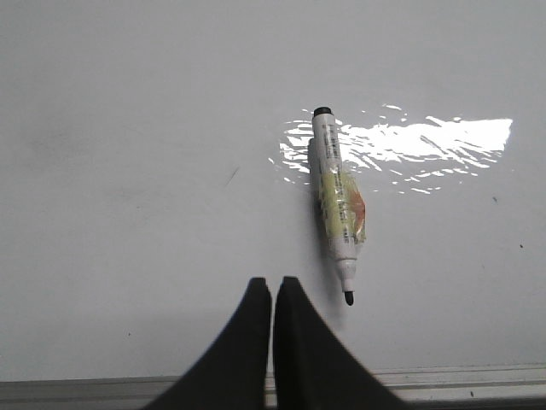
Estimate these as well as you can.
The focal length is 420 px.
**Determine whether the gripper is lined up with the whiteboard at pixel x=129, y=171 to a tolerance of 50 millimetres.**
no

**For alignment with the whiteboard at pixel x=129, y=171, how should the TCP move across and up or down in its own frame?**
left 98 millimetres, down 20 millimetres

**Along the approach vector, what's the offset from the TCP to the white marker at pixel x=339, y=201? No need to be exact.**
roughly 143 millimetres

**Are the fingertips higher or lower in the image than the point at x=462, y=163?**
lower

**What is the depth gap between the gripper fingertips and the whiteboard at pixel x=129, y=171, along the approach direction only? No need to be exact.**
roughly 184 millimetres

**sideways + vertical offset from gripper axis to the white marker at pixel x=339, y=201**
right 43 millimetres, down 27 millimetres

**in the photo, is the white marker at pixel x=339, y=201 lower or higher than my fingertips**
higher

